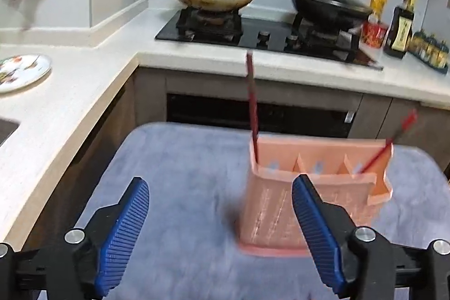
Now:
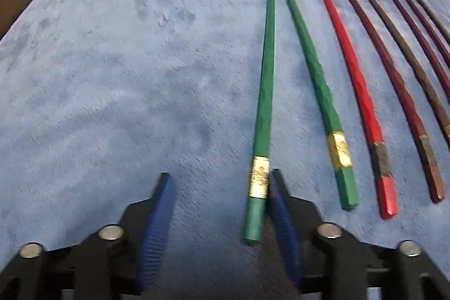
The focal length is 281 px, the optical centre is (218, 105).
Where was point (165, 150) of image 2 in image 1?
out of view
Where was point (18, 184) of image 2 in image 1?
out of view
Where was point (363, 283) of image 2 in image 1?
on the gripper
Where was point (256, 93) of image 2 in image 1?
out of view
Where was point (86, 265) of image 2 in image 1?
on the gripper
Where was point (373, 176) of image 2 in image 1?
out of view
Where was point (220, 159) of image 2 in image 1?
out of view
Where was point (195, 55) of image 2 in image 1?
out of view
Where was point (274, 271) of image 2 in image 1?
out of view
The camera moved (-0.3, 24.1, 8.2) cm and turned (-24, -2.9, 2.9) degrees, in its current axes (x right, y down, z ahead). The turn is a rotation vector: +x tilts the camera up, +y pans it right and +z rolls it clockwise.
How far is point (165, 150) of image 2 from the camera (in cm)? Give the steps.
Same point in image 1: out of view, so can't triangulate
Estimated depth ≈ 13.2 cm
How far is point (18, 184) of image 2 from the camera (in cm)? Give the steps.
Same point in image 1: out of view, so can't triangulate
Estimated depth ≈ 11.5 cm
